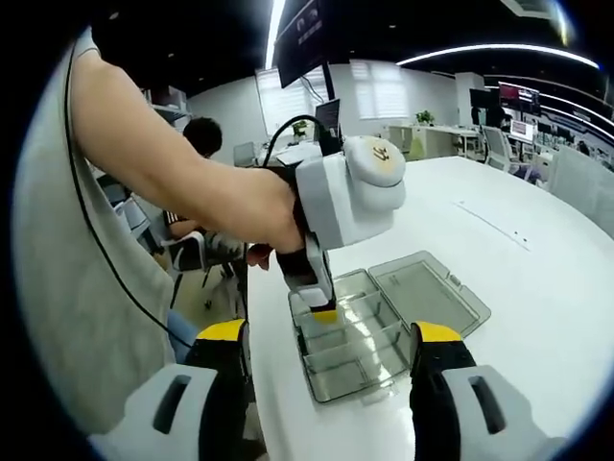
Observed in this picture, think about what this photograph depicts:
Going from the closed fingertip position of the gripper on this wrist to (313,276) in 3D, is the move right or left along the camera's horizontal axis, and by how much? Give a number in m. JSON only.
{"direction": "left", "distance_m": 0.019}

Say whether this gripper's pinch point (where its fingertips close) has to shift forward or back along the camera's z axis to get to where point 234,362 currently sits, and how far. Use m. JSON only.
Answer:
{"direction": "back", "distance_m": 0.064}

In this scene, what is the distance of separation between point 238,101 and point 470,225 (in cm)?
428.7

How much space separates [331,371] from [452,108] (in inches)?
248.06

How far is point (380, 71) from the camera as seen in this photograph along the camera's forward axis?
343.1 centimetres

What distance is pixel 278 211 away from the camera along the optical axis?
137mm

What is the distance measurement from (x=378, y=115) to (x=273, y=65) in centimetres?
257.4

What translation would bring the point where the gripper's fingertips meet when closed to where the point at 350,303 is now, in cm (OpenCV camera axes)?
(3.1, 5.0, 16.5)

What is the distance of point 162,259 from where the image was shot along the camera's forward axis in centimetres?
134.6

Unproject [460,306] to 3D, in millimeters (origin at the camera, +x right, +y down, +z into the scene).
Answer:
(194, 103, 223)

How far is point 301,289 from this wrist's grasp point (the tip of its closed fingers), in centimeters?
4.8

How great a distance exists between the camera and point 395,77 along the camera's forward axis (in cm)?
351.8

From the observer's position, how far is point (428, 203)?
0.53 m

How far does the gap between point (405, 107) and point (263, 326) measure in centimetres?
525.7

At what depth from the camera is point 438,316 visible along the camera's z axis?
224 mm

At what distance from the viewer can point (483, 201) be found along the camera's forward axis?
48.7 centimetres

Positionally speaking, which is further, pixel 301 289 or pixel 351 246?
pixel 351 246

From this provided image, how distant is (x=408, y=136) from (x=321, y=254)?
15.271ft

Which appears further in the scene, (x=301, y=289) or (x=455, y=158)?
(x=455, y=158)

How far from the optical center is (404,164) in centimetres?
11.9

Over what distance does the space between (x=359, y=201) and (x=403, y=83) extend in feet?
17.59

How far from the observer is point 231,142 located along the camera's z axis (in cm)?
348.8

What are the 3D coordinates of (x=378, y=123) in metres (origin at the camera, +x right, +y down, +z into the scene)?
(1.287, -2.565, 4.089)

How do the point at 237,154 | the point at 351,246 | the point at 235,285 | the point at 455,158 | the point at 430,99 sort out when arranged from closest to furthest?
the point at 351,246 → the point at 455,158 → the point at 235,285 → the point at 237,154 → the point at 430,99

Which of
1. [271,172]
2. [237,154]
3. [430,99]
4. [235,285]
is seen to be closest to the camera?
[271,172]

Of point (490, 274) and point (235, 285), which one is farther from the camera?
point (235, 285)

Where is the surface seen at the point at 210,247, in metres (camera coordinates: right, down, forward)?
(-0.554, 0.067, 0.887)
